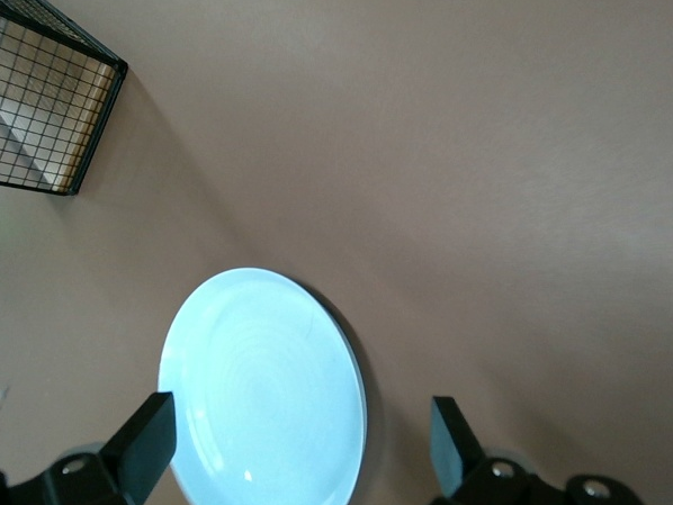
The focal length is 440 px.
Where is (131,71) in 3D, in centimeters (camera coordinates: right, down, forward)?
(-20.7, -18.3, 43.3)

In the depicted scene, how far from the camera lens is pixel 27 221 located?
1.764 feet

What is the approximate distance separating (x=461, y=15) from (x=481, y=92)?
0.050m

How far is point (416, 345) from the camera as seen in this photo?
251 millimetres

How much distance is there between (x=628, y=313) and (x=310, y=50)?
0.833 feet

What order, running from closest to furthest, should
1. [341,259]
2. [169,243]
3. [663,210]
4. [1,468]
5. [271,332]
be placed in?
[663,210]
[341,259]
[271,332]
[169,243]
[1,468]

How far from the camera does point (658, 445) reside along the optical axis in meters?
0.187

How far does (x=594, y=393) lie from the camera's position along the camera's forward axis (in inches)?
7.92

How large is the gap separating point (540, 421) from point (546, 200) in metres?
0.109

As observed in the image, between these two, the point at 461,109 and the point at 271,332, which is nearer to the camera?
the point at 461,109

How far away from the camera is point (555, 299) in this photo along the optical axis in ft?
0.697

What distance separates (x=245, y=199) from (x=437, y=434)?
0.789 ft

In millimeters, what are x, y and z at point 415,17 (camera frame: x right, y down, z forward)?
(48, -144, 263)

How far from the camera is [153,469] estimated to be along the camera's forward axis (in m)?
0.133

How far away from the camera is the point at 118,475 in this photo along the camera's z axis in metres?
0.113

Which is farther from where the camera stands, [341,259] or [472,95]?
[341,259]

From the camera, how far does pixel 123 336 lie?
1.346ft

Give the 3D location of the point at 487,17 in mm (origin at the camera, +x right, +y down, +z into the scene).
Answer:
(84, -131, 239)

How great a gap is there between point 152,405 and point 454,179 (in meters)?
0.187

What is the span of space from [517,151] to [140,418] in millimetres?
208

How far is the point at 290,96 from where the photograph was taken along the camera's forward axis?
314 mm

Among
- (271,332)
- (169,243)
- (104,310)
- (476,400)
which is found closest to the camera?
(476,400)
